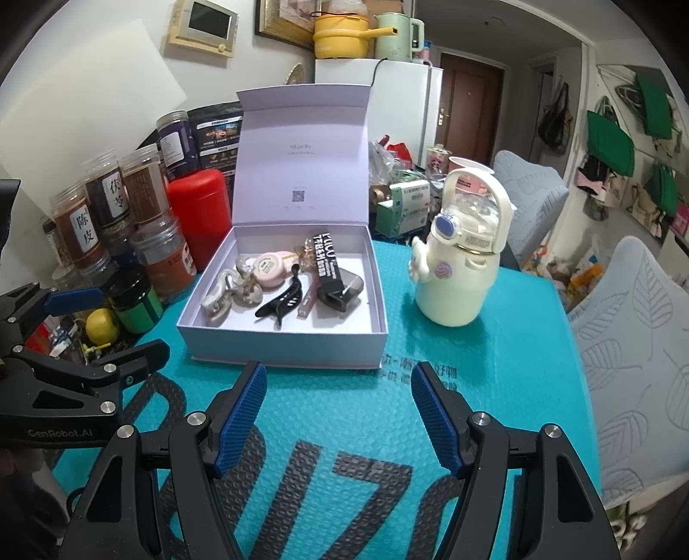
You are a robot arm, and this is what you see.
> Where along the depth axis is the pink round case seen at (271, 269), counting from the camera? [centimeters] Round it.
Roughly 36 cm from the viewpoint.
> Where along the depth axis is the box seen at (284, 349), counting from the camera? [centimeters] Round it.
Roughly 26 cm from the viewpoint.
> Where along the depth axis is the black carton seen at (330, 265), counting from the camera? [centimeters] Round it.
Roughly 32 cm from the viewpoint.
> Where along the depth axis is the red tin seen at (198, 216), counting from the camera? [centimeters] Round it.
Roughly 34 cm from the viewpoint.
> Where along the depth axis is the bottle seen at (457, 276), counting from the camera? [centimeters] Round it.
Roughly 27 cm from the viewpoint.
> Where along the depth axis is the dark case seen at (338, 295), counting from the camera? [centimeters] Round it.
Roughly 32 cm from the viewpoint.
